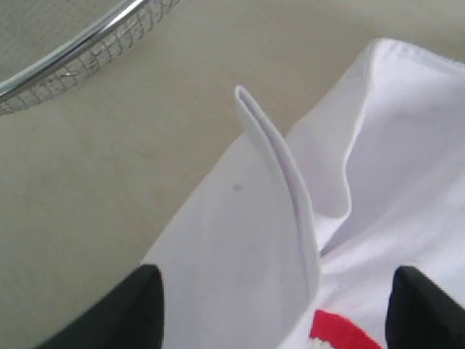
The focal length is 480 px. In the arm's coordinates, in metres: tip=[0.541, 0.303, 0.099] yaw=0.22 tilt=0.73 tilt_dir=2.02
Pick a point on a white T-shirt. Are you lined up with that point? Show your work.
White T-shirt: pixel (437, 165)
Spot straight below the gripper: (313, 318)
Offset right in the image ≈ 0.054 m
Offset up in the image ≈ 0.061 m
Image right, in the arm's axes = (cos(yaw), sin(yaw)) = (cos(0.22), sin(0.22)) = (0.976, 0.218)
Image up, in the arm's axes = (-sin(yaw), cos(yaw)) = (-0.218, 0.976)
Move = offset right × image right + offset up × image up = 0.054 × (0.976, 0.218) + 0.061 × (-0.218, 0.976) = (0.039, 0.071) m
Goal = tip + move = (0.541, 0.303) + (0.039, 0.071) = (0.580, 0.374) m
Distance to move = √(0.039² + 0.071²) = 0.081 m
Lined up (within 0.02 m)? 0.081 ≥ 0.02, so no
